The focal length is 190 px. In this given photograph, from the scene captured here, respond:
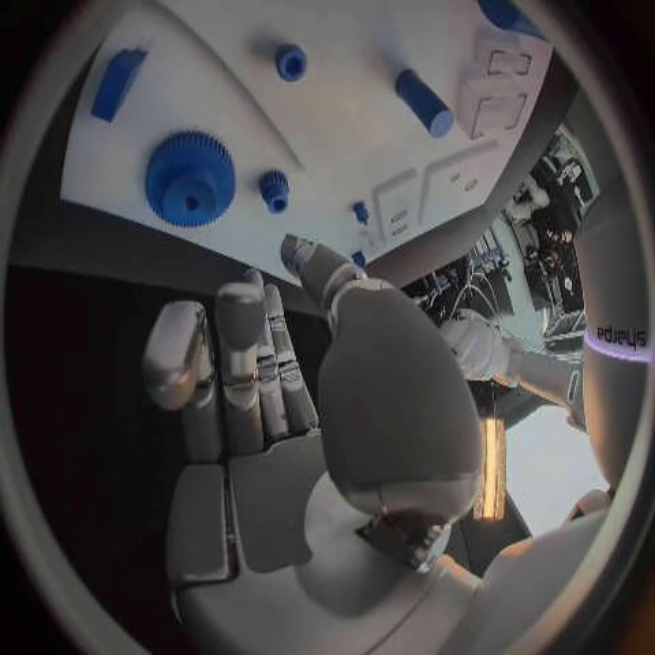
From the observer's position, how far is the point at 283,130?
0.09 meters

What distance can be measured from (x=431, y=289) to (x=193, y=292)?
5.269ft

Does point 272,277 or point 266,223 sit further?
point 272,277

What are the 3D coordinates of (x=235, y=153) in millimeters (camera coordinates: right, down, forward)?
(-58, -93, 95)

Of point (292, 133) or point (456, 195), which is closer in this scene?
point (292, 133)

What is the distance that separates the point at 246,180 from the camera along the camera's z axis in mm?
118

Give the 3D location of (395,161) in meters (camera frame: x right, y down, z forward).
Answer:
(0.071, -0.129, 0.143)

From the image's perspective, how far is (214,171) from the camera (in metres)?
0.09

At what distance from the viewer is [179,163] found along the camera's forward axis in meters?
0.07

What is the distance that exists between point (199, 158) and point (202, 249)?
107mm

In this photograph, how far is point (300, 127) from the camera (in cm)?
9.0

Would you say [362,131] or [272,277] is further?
[272,277]

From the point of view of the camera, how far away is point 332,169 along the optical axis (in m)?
0.13

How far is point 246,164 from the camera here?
10.5 centimetres

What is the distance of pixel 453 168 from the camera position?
0.15m

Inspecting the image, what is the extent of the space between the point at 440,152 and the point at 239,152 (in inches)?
7.60
